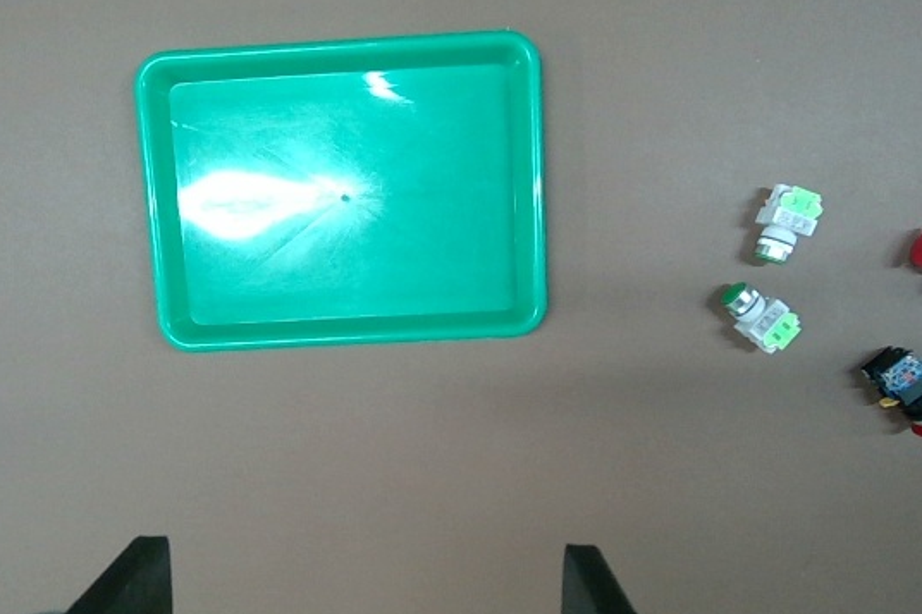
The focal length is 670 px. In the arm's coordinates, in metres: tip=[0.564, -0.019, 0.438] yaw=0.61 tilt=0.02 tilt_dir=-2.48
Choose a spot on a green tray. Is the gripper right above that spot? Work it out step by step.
Green tray: at (422, 239)
Going straight down, the gripper lands at: (407, 356)
Error right in the image ≈ 0.016 m
Error up in the image ≈ 0.103 m
Image right, in the arm's axes = (cos(yaw), sin(yaw)) = (cos(0.61), sin(0.61)) = (0.820, 0.573)
Image up, in the arm's axes = (-sin(yaw), cos(yaw)) = (-0.573, 0.820)
Move = error right * image right + error up * image up = 0.016 * (0.820, 0.573) + 0.103 * (-0.573, 0.820) = (-0.046, 0.094) m
Goal = tip + move = (0.564, -0.019) + (-0.046, 0.094) = (0.518, 0.075) m
Distance to move = sqrt((-0.046)^2 + 0.094^2) = 0.105 m
Lined up (within 0.02 m)? 0.105 >= 0.02, so no
